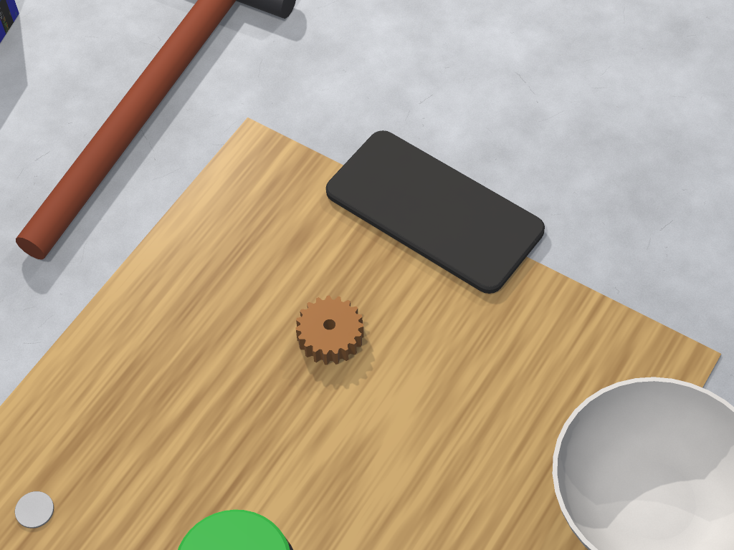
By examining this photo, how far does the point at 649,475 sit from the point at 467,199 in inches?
9.70

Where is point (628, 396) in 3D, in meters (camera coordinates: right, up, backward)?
(0.172, -0.080, -0.877)

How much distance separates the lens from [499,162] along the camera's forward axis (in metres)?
1.02

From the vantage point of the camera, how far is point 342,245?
3.225 ft

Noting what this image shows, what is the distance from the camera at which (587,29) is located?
3.584ft

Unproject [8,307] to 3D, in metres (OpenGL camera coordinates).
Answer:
(-0.258, -0.023, -0.962)

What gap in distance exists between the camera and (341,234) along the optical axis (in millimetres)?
988

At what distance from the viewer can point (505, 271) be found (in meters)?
0.96

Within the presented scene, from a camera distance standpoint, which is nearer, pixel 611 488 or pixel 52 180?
pixel 611 488

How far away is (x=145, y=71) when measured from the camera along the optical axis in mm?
1047

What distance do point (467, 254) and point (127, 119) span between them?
0.28m

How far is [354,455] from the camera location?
893 millimetres

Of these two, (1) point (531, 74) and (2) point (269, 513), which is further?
(1) point (531, 74)

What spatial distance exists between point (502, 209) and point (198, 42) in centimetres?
28.5

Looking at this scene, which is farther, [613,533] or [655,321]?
[655,321]

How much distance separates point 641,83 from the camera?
3.481ft

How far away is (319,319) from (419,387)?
0.279 feet
